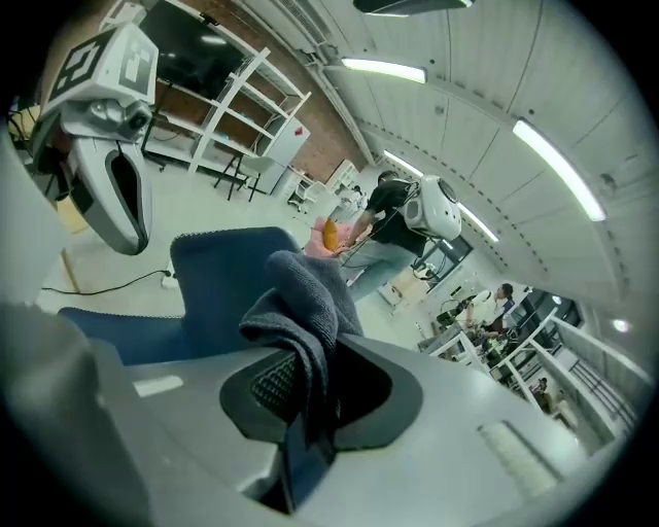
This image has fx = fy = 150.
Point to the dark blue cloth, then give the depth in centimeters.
(304,292), 9.8 centimetres
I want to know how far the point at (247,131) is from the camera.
Approximately 215.9 centimetres
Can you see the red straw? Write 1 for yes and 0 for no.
0
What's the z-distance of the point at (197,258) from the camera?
Approximately 22.0 centimetres
